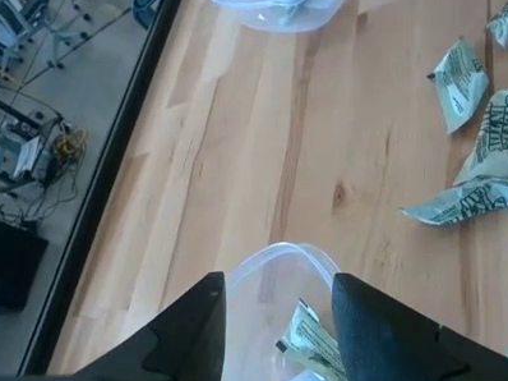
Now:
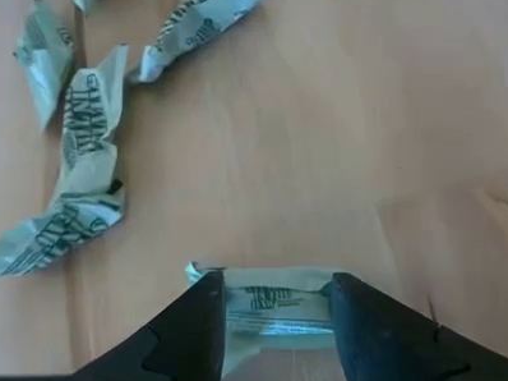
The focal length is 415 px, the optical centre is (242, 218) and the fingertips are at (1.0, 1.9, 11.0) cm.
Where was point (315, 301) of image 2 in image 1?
out of view
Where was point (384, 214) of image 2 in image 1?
out of view
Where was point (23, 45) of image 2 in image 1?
[443, 70]
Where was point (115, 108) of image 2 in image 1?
out of view
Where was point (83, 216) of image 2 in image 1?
[491, 193]
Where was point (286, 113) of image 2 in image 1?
out of view
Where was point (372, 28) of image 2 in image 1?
out of view
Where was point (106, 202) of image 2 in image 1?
out of view
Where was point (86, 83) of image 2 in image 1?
[504, 101]
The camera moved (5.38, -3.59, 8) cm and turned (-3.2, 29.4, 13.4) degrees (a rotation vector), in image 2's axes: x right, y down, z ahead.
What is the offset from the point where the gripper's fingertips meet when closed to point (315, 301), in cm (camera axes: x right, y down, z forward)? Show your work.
In image 1: out of view, so can't triangulate
Estimated depth ~ 11.2 cm
Right of the camera = (x - centre x) * depth / focal length = (315 - 242) * 11.2 / 415 = 2.0 cm
Down from the camera = (y - centre y) * depth / focal length = (301 - 218) * 11.2 / 415 = 2.2 cm
From the fingertips = (right, down, depth) - fingertips = (2.0, 2.2, 11.2) - (1.0, 1.9, 11.0) = (1.0, 0.3, 0.2) cm
If I closed now, would that point be between the fingertips? yes
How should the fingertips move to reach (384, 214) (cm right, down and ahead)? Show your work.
In image 1: out of view, so can't triangulate
Estimated depth ~ 11.6 cm
Right of the camera = (x - centre x) * depth / focal length = (384 - 242) * 11.6 / 415 = 4.0 cm
Down from the camera = (y - centre y) * depth / focal length = (214 - 218) * 11.6 / 415 = -0.1 cm
From the fingertips = (right, down, depth) - fingertips = (4.0, -0.1, 11.6) - (1.0, 1.9, 11.0) = (3.0, -2.0, 0.6) cm
If I closed now, would that point be between the fingertips? maybe
